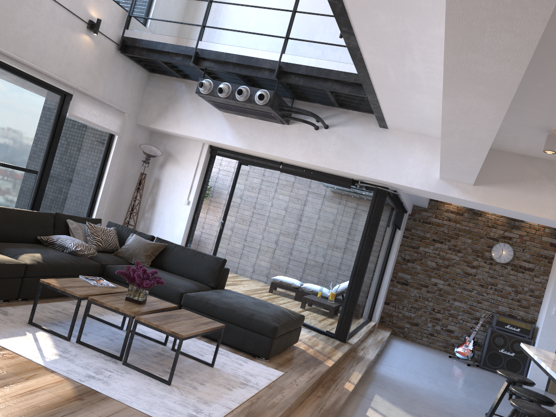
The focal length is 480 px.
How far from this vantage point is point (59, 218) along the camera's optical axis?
5.30 metres

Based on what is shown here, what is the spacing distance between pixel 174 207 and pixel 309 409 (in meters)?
3.95

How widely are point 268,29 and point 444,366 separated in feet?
18.1

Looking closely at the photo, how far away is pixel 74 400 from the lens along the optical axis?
2.67 m

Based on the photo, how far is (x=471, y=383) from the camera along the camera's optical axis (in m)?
6.73

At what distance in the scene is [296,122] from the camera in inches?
239

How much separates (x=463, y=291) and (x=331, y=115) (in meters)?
4.57

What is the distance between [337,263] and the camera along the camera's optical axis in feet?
20.9

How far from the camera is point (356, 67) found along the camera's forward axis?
3.98 meters

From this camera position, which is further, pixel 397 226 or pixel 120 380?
pixel 397 226

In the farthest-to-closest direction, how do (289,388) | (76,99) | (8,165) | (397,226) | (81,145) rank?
(397,226), (81,145), (76,99), (8,165), (289,388)

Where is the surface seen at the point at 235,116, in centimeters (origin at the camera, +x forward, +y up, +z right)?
(633, 131, -55)

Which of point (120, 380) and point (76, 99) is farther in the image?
point (76, 99)

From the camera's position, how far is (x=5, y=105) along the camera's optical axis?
496cm

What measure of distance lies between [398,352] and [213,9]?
18.3ft

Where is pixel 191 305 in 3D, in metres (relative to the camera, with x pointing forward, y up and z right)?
(4.64, -0.87, -0.83)

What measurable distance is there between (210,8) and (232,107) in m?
1.17

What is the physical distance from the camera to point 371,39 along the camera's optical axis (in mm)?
3374

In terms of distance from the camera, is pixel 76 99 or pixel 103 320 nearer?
pixel 103 320

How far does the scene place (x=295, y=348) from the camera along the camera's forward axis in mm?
5154

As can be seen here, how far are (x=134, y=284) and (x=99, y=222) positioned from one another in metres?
2.37

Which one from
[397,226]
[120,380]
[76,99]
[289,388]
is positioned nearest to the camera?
[120,380]

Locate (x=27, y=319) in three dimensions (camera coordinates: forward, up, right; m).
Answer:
(3.74, -0.80, -1.94)
